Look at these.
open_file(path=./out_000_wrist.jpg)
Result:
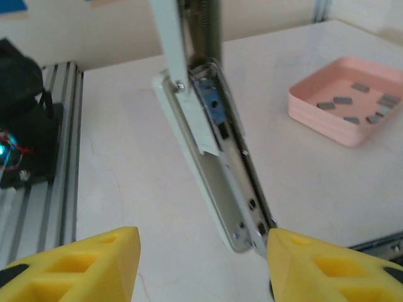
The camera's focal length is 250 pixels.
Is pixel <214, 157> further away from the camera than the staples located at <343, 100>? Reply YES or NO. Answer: NO.
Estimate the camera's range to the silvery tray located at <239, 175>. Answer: Roughly 13.7 cm.
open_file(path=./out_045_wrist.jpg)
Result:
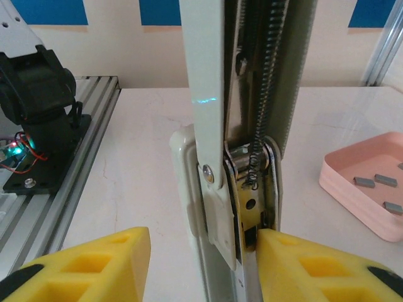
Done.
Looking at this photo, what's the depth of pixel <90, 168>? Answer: Roughly 37.7 cm.
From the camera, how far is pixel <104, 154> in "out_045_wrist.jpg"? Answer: Roughly 40.0 cm.
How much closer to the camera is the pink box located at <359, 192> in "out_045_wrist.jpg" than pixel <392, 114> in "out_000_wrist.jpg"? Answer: 9.4 cm.
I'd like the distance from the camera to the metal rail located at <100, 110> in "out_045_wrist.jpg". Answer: Roughly 50.8 cm.
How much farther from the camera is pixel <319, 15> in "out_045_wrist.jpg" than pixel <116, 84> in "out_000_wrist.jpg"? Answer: 8.1 cm.
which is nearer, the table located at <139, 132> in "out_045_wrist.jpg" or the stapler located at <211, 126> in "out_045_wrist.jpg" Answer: The stapler.
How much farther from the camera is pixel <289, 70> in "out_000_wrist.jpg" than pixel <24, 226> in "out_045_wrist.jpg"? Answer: 22.0 cm.
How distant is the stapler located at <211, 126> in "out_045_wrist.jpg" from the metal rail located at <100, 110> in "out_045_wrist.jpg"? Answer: Roughly 49.4 cm.
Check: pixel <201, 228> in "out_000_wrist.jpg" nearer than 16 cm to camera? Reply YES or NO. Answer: NO.
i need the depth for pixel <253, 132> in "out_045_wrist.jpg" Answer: Roughly 7.2 cm.
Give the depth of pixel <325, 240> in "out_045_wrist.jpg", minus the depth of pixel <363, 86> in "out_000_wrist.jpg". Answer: -15.5 cm.
